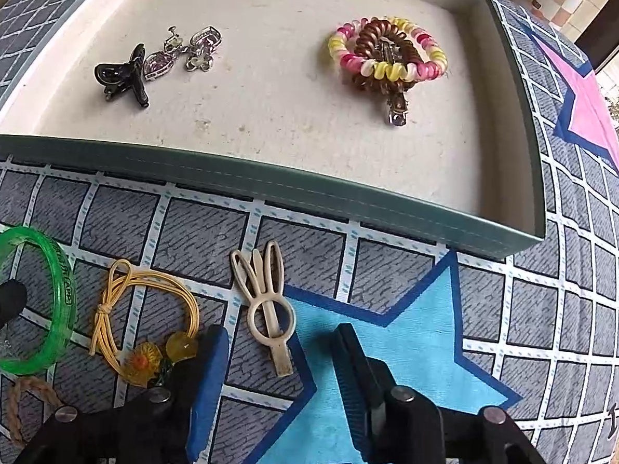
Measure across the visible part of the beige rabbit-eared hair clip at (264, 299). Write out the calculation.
True span ≈ 5.3 cm
Edge pixels: (253, 249), (283, 376)
Span in the image = sqrt((283 - 253)^2 + (376 - 249)^2) = 130 px
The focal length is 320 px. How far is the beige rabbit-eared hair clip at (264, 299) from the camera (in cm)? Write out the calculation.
Distance from the camera = focal length * true span / span in the image = 320 * 5.3 / 130 = 13.0 cm
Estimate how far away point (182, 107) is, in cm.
14.7
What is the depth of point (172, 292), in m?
0.131
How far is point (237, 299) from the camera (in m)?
0.130
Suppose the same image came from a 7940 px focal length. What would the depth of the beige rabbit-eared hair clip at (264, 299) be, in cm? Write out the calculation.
Distance from the camera = focal length * true span / span in the image = 7940 * 5.3 / 130 = 323.7 cm
